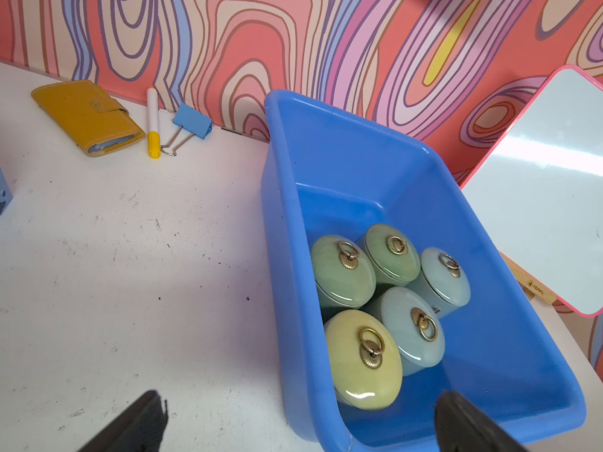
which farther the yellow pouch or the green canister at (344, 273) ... The yellow pouch
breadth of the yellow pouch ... 106 millimeters
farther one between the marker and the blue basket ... The blue basket
